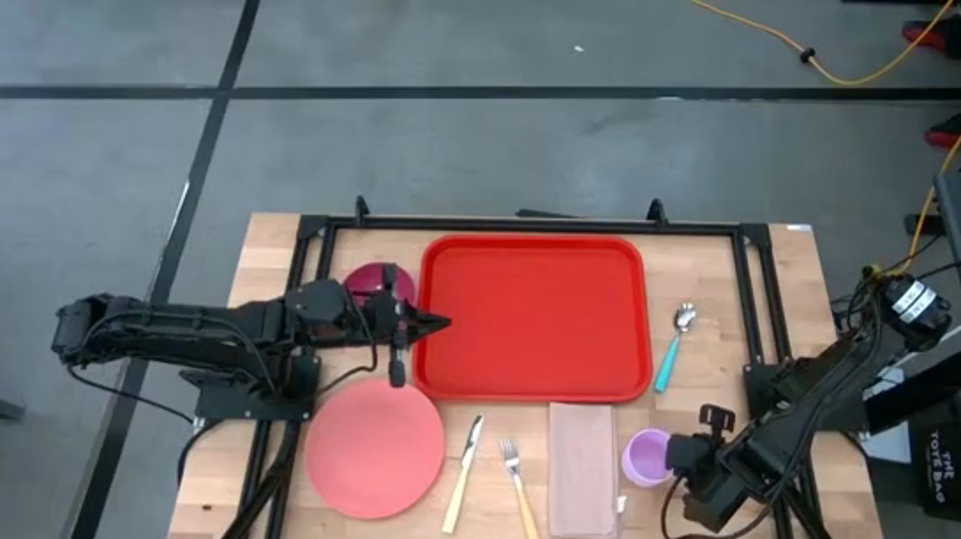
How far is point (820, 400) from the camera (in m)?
0.683
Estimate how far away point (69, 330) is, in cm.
73.7
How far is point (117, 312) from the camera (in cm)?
71.9
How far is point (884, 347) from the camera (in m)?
0.654
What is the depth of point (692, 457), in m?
0.832
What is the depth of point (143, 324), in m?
0.725
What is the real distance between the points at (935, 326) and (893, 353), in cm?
8.1
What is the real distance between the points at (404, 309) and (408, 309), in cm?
1.6
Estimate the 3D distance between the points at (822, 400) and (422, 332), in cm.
54.2
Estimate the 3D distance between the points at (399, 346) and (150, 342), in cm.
35.6
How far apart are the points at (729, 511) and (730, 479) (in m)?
0.040
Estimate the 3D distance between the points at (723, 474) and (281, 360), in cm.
70.2
